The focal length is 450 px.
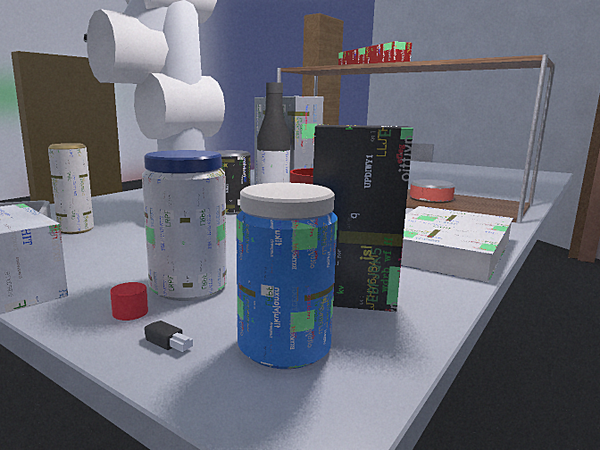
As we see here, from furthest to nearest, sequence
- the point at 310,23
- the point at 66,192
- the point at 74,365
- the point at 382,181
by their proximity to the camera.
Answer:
the point at 310,23, the point at 66,192, the point at 382,181, the point at 74,365

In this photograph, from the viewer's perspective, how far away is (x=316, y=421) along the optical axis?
28.3cm

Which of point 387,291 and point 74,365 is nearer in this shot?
point 74,365

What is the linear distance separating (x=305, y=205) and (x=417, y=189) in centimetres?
65.6

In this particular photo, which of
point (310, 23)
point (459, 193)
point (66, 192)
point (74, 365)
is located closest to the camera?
point (74, 365)

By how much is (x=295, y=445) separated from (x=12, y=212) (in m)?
0.398

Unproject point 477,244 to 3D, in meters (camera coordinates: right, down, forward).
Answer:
(0.209, 0.023, 0.548)

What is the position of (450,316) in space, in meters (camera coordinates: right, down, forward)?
(0.142, 0.087, 0.437)

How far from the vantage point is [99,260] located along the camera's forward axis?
552 millimetres

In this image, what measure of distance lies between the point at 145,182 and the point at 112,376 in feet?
0.610

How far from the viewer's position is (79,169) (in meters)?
0.641

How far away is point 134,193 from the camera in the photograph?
97.5cm

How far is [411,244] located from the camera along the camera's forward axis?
55.9cm

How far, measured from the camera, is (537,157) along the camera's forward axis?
908 mm

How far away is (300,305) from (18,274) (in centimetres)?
28.2

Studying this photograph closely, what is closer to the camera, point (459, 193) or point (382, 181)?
point (382, 181)

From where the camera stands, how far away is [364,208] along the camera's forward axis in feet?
1.372

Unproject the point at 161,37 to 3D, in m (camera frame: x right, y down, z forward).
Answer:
(-0.204, -0.276, 0.642)

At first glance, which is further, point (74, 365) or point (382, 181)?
point (382, 181)

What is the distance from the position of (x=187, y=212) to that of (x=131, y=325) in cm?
11.5

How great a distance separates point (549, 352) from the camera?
1.942 meters

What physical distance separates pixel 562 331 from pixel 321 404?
2198 millimetres

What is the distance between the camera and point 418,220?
65.6 centimetres
